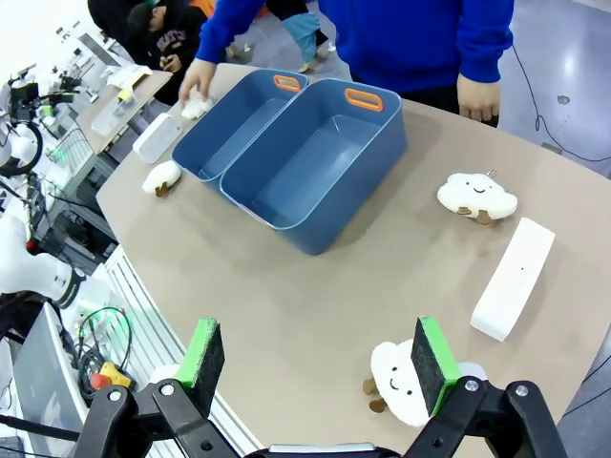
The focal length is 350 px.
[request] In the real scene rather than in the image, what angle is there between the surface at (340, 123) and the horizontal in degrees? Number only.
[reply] 11
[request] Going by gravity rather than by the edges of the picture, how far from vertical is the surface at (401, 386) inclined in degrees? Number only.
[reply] 82
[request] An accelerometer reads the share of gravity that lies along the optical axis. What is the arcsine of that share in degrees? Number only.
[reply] 51
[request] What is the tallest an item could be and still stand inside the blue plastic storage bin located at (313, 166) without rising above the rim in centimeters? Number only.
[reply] 9.1
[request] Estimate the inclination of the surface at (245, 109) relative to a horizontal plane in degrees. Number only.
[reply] 85
